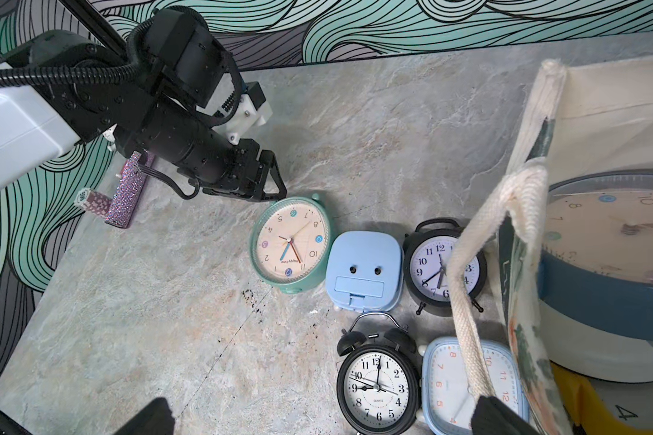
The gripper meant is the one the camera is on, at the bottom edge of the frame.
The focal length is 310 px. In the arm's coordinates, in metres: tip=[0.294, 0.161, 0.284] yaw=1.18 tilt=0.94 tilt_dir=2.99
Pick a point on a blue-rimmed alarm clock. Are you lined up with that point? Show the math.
Blue-rimmed alarm clock: pixel (362, 280)
Going straight down, the gripper lands at: (396, 401)
Error right in the picture: about -0.026 m
Error up in the picture: about 0.118 m
Picture right, in the arm's axes = (cos(yaw), sin(yaw)) = (cos(1.18), sin(1.18)) = (0.381, 0.925)
Picture up, in the arm's axes = (-sin(yaw), cos(yaw)) = (-0.925, 0.381)
Move = error right * picture right + error up * picture up = -0.026 * (0.381, 0.925) + 0.118 * (-0.925, 0.381) = (-0.119, 0.021) m
New position = tip + move = (0.294, 0.161) + (-0.119, 0.021) = (0.175, 0.182) m
Distance to move = sqrt((-0.119)^2 + 0.021^2) = 0.121 m
Lined up (within 0.02 m)? 0.121 >= 0.02, so no
